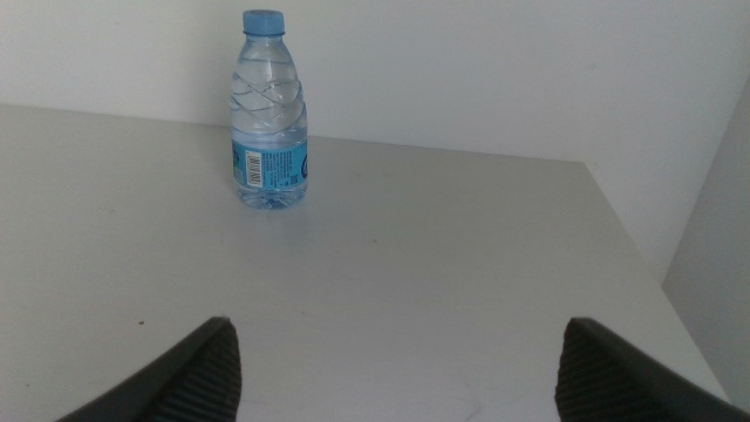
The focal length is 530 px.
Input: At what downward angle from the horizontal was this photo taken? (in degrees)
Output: 28 deg
